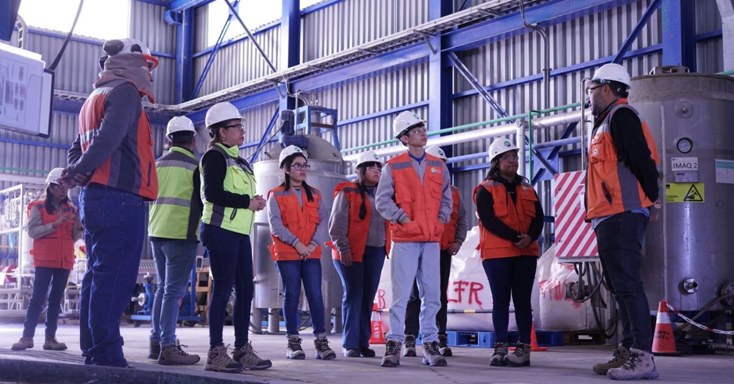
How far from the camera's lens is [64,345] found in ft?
27.0

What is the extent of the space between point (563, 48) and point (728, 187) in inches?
344

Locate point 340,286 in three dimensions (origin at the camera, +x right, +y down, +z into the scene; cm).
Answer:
(-42, 152, 1290)

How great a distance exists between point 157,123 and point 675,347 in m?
21.8

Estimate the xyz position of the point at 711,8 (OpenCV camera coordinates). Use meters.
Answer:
(5.84, -3.11, 13.64)

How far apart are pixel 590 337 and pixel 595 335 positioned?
98 mm

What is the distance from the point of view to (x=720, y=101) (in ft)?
26.2

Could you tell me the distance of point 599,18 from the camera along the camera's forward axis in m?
15.5

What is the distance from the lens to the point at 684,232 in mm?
7789

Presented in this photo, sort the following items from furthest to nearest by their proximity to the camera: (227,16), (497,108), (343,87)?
(227,16) → (343,87) → (497,108)

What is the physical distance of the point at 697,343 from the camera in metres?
8.05

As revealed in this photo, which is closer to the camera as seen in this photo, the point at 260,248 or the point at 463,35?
the point at 260,248

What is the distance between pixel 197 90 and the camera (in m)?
26.2

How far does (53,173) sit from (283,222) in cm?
356

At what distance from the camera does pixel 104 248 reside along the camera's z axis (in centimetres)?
449

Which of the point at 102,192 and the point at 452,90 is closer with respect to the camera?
the point at 102,192

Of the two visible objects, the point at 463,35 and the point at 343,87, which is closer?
the point at 463,35

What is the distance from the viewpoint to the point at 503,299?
21.8 ft

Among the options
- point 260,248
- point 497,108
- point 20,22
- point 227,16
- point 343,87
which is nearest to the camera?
point 20,22

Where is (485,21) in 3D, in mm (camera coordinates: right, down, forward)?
(2504, -3587, 16953)

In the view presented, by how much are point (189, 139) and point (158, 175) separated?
499 millimetres

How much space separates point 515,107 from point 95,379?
14.0m

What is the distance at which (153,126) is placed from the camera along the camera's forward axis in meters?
26.7
